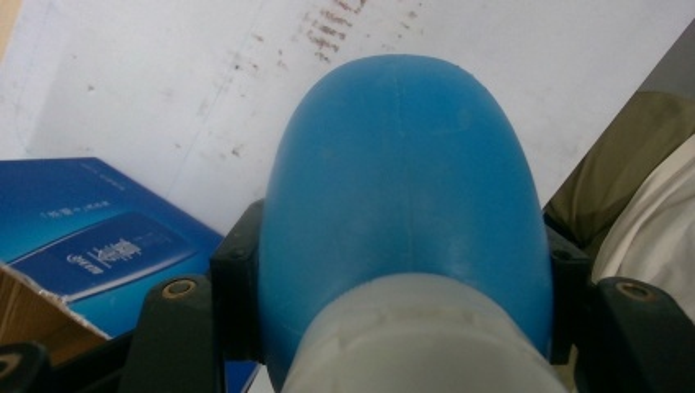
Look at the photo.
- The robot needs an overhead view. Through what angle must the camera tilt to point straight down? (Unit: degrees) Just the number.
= 12
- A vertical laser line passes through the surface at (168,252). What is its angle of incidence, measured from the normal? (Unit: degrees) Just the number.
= 88
